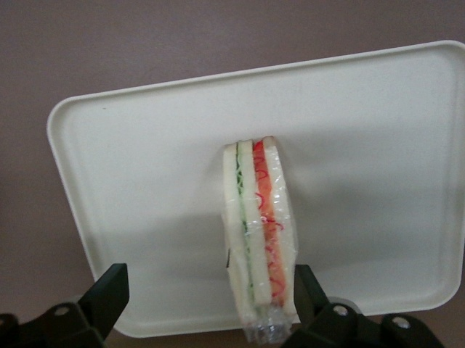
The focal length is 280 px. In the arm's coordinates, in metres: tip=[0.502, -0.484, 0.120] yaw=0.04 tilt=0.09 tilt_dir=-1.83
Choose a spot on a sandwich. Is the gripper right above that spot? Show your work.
Sandwich: pixel (259, 232)
Where the gripper would land: (221, 219)
Error right in the picture ≈ 0.030 m
Error up in the picture ≈ -0.004 m
Picture right, in the arm's axes = (cos(yaw), sin(yaw)) = (cos(0.04), sin(0.04)) = (0.999, 0.040)
Picture up, in the arm's axes = (-sin(yaw), cos(yaw)) = (-0.040, 0.999)
Move = error right × picture right + error up × picture up = 0.030 × (0.999, 0.040) + (-0.004) × (-0.040, 0.999) = (0.030, -0.003) m
New position = tip + move = (0.502, -0.484) + (0.030, -0.003) = (0.532, -0.487) m
Distance to move = √(0.030² + (-0.003)²) = 0.030 m
Lined up (within 0.02 m)? 0.030 ≥ 0.02, so no
